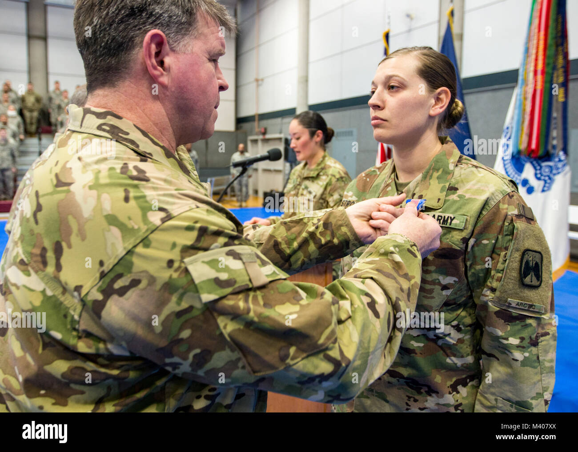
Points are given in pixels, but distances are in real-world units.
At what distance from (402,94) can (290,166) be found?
9.51 m

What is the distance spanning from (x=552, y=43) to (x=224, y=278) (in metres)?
3.65

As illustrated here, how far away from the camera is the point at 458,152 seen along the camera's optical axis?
1.43 meters

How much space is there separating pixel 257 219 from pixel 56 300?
149 cm

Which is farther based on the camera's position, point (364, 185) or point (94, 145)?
point (364, 185)

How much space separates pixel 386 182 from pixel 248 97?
1333cm

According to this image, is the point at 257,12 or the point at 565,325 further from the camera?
the point at 257,12

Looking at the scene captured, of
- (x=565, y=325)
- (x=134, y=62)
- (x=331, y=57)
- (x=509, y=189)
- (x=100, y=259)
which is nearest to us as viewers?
(x=100, y=259)

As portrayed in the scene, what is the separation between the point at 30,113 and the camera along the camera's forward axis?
1168 cm

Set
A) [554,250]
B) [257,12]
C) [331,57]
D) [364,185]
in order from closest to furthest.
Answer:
[364,185]
[554,250]
[331,57]
[257,12]

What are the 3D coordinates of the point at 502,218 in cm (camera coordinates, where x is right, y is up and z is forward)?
(66, 2, 123)

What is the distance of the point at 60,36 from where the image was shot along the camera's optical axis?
12.4 meters

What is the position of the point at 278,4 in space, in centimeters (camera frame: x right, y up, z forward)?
(-31, 636, 1148)

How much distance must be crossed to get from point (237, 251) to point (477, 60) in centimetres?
648

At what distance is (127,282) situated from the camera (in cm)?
62

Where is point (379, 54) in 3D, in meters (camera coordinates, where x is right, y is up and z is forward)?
(1.82, 3.43, 8.01)

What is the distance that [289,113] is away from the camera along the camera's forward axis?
11648 millimetres

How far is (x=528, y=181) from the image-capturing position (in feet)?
10.8

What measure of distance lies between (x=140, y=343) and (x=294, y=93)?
11287 millimetres

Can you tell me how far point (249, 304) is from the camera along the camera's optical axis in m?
0.64

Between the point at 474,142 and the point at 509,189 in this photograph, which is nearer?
the point at 509,189

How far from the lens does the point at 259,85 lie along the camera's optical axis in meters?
13.1

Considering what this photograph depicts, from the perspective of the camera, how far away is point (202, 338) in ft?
2.08
